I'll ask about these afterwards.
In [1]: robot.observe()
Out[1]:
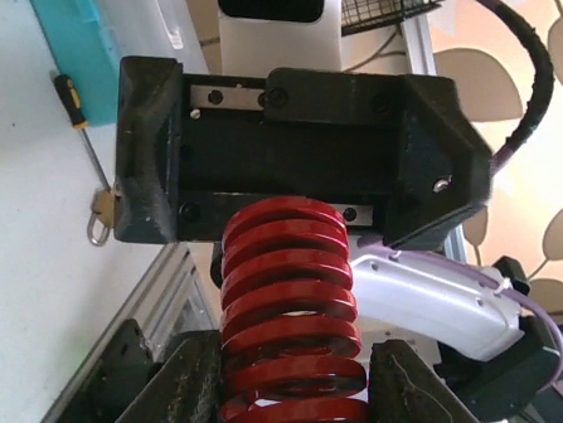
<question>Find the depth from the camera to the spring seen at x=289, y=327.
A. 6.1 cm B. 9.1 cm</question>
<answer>B.</answer>
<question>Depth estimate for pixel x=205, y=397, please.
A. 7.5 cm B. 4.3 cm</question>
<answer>A.</answer>
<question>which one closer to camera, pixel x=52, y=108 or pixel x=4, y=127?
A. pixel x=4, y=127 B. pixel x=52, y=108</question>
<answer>A.</answer>
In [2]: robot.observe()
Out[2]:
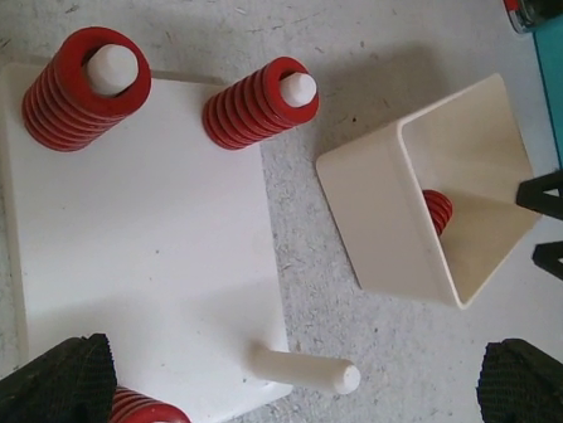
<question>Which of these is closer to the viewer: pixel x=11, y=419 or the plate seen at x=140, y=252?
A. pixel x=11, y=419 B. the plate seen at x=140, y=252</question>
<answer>A.</answer>
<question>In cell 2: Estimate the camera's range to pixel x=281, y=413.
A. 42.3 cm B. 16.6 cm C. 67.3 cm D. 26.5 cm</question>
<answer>D.</answer>
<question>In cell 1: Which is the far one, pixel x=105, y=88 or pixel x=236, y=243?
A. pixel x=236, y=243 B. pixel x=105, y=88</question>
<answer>B.</answer>
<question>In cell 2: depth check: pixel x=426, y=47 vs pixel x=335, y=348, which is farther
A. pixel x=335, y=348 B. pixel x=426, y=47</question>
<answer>B.</answer>
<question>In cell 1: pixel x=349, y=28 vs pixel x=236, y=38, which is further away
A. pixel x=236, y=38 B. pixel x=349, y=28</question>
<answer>B.</answer>
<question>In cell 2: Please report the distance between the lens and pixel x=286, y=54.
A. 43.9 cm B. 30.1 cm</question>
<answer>B.</answer>
